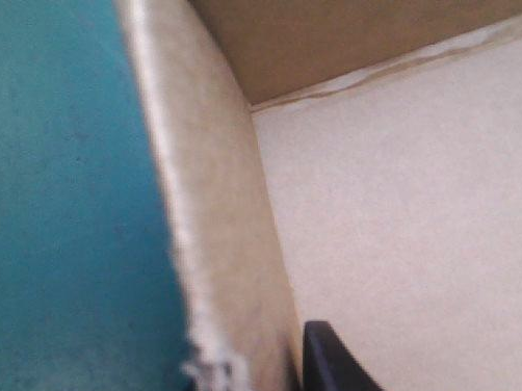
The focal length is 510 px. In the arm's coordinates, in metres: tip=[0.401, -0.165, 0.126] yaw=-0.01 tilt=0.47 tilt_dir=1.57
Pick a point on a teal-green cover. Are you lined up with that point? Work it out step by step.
Teal-green cover: at (49, 207)
Going straight down, the gripper lands at: (279, 334)
Error right in the picture ~ -0.078 m
Error up in the picture ~ 0.045 m
Picture right, in the arm's axes = (cos(yaw), sin(yaw)) = (cos(-0.01), sin(-0.01)) = (1.000, -0.010)
Picture up, in the arm's axes = (-sin(yaw), cos(yaw)) = (0.010, 1.000)
Move = error right * picture right + error up * picture up = -0.078 * (1.000, -0.010) + 0.045 * (0.010, 1.000) = (-0.078, 0.046) m
Target = tip + move = (0.401, -0.165) + (-0.078, 0.046) = (0.323, -0.119) m
Length of the move = sqrt((-0.078)**2 + 0.046**2) = 0.091 m
Lined up (within 0.02 m)? 0.091 >= 0.02, so no
